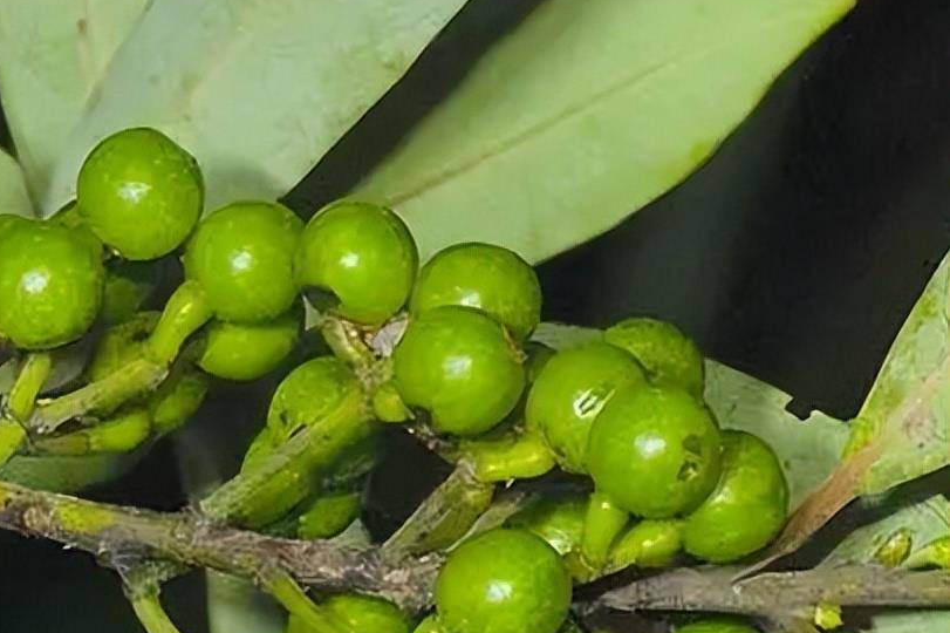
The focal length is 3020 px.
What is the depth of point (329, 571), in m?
0.178
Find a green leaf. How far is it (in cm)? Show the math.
Position in the image: (753, 415)
Edge pixels: (542, 324), (836, 458)
Span in the image = √((836 − 542)² + (458 − 324)²) = 323 px
Actual span ≈ 2.2 cm
Depth = focal length × actual span ÷ span in the image = 3020 × 2.2 ÷ 323 = 20.6 cm
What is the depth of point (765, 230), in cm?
23.3
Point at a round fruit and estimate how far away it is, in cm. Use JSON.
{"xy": [457, 369], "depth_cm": 17.1}
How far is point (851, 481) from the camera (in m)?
0.190
